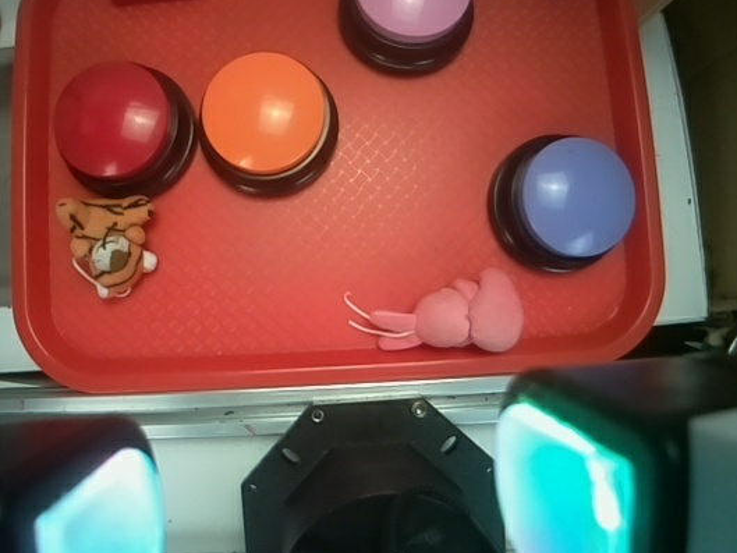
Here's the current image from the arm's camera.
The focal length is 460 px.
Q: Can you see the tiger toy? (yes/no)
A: yes
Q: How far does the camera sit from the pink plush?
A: 27.2 centimeters
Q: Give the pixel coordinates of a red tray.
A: (329, 343)
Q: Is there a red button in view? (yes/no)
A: yes
